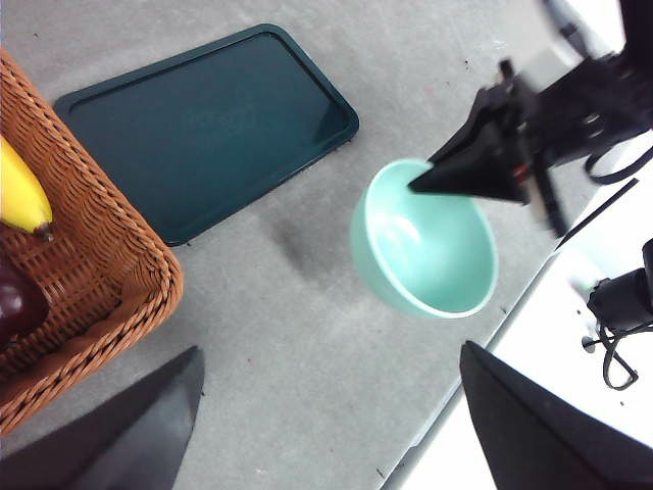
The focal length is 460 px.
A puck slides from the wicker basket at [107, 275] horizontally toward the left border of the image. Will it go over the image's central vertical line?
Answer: No.
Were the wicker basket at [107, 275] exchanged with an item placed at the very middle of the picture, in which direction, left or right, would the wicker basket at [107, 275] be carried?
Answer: Right.
